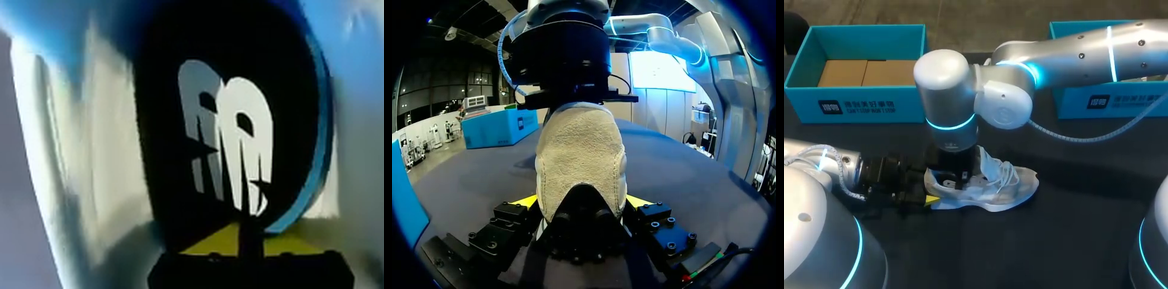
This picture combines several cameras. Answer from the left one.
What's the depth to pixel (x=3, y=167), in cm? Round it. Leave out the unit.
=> 17
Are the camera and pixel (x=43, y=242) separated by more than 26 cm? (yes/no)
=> no
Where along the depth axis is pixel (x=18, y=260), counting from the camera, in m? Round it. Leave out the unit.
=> 0.18
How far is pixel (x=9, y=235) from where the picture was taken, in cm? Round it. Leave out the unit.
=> 18
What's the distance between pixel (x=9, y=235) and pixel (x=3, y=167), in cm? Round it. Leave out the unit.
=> 5
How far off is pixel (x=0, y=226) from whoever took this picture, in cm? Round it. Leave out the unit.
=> 18
